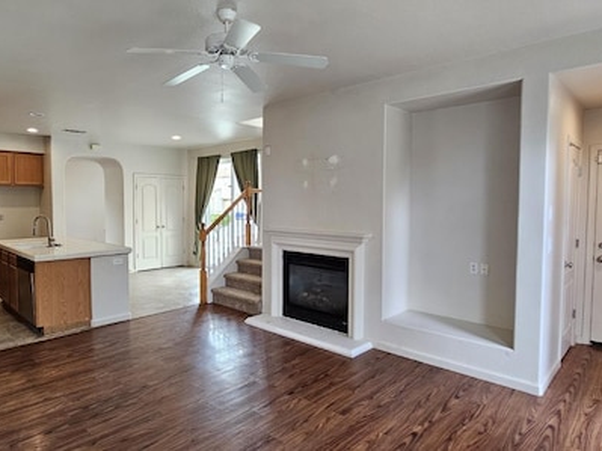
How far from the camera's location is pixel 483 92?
12.8ft

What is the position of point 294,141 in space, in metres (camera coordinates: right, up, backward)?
(-0.09, 0.94, -4.93)

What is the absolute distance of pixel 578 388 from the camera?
3.76 metres

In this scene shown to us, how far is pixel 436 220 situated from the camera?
458 cm

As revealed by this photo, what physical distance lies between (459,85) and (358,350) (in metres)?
2.49

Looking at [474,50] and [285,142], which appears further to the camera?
[285,142]

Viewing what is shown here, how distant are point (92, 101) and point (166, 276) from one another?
13.3 feet

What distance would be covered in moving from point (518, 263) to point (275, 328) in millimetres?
2377

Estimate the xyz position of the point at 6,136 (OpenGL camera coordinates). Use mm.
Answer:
(-4854, 1475, -6601)

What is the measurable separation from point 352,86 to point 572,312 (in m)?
3.12

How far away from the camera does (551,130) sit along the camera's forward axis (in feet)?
11.7

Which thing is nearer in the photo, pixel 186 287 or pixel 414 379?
pixel 414 379

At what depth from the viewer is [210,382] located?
3457mm

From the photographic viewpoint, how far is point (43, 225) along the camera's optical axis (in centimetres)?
716

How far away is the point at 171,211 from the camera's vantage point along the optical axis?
9.09 meters

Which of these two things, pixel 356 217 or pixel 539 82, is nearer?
pixel 539 82

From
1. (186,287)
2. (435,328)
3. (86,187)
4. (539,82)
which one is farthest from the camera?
(86,187)

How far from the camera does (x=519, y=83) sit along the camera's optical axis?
364 centimetres

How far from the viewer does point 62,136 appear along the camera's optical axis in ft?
22.6

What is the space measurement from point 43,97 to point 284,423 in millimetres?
4070

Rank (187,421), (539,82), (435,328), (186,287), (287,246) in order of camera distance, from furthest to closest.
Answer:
(186,287)
(287,246)
(435,328)
(539,82)
(187,421)

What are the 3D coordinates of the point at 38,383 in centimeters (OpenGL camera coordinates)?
(-208, -126, -321)

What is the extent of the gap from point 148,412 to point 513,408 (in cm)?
257
